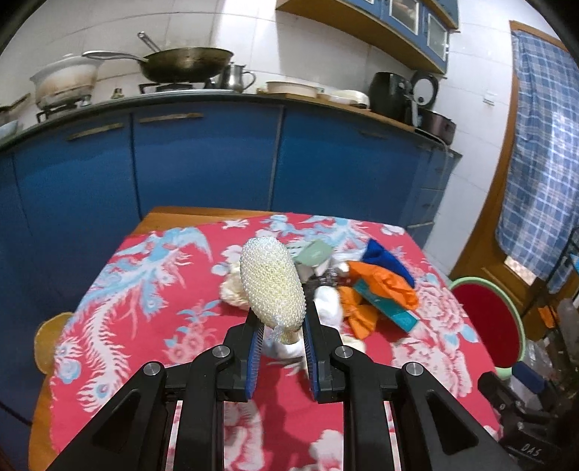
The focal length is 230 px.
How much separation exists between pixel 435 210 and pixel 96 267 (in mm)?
1745

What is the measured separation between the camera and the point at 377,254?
1.015 ft

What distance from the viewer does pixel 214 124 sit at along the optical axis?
0.495m

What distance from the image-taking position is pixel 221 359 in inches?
2.72

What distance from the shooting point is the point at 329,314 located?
8.01 inches

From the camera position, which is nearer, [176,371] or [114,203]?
[176,371]

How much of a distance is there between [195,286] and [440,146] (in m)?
1.260

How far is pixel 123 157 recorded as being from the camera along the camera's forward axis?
16.28 inches

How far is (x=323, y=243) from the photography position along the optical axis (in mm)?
275

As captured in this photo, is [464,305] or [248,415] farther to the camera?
[464,305]

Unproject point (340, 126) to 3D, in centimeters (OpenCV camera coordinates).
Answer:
(16.3, -34.7, 66.1)

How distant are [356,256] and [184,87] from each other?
730 millimetres

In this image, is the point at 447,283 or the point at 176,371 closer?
the point at 176,371

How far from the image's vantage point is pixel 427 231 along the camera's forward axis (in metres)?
1.372

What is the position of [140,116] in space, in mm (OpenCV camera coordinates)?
(-335, -276, 391)

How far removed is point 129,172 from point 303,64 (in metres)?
0.981

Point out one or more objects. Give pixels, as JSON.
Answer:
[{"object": "black case", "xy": [529, 449]}]

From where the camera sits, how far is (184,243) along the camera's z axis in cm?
34.6
